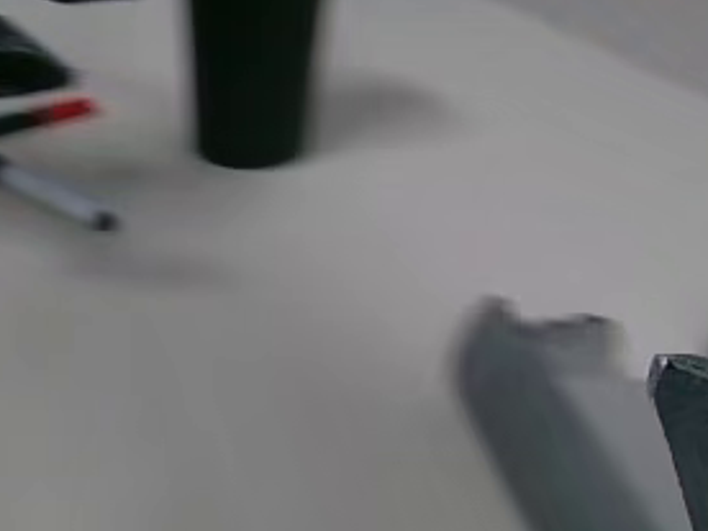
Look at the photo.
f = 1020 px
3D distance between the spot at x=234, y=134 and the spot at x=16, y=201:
10.7 cm
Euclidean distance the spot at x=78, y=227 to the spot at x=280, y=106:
11.7 cm
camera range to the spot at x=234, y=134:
47.9 cm
